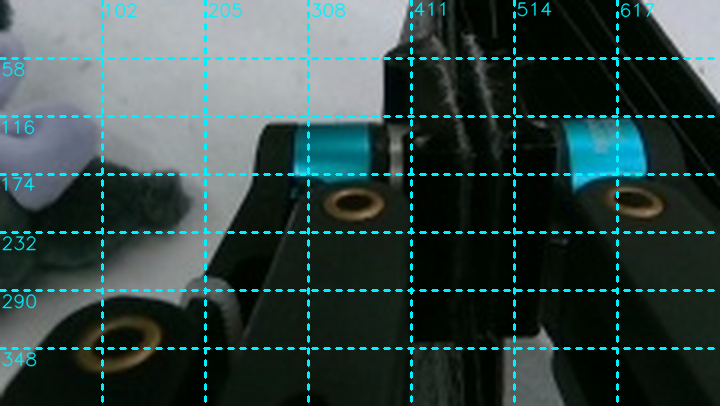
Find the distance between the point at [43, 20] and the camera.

About 0.234 meters.

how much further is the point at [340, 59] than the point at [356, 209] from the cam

About 0.154 meters.

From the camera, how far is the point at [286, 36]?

About 0.237 meters.

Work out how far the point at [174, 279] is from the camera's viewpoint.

About 0.197 meters.

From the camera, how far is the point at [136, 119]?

About 0.219 meters.

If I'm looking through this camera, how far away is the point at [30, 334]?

About 0.189 meters.

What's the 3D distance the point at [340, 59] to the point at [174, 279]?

About 0.091 meters.

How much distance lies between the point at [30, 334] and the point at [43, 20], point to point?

About 0.107 meters.

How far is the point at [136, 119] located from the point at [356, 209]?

About 0.158 meters.

